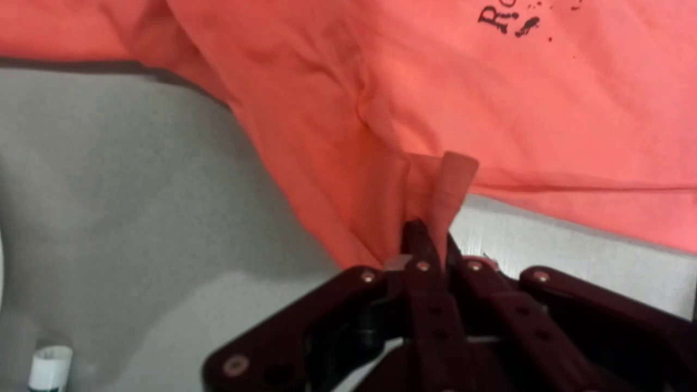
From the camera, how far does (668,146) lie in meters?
0.262

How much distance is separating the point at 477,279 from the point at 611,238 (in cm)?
19.6

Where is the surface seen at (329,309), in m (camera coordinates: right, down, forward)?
(-0.005, 0.029, 0.105)

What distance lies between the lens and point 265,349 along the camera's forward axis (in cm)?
9.1

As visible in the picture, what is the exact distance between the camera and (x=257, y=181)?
0.799 feet

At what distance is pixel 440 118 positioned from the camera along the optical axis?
247 millimetres

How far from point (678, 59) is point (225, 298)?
32.5 centimetres

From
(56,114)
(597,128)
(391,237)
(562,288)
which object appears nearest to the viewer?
(562,288)

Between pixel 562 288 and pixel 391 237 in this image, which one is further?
pixel 391 237

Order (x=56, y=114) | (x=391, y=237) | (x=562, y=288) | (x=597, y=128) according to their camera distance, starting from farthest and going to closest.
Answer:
1. (x=597, y=128)
2. (x=56, y=114)
3. (x=391, y=237)
4. (x=562, y=288)

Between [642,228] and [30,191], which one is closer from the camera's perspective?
[30,191]

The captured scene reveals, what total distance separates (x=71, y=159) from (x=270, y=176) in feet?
0.375

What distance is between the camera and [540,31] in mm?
251

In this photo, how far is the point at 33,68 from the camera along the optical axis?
22.7cm

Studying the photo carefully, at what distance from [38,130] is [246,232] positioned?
0.429ft

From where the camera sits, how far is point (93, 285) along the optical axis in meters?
0.238

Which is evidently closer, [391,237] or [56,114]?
[391,237]

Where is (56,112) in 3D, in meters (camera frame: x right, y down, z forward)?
(-0.168, -0.048, 0.230)

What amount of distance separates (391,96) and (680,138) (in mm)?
194

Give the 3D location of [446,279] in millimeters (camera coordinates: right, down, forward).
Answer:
(31, 26, 126)

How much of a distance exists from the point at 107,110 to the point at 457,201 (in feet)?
0.674

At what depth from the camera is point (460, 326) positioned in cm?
9.2

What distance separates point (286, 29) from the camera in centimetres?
21.1
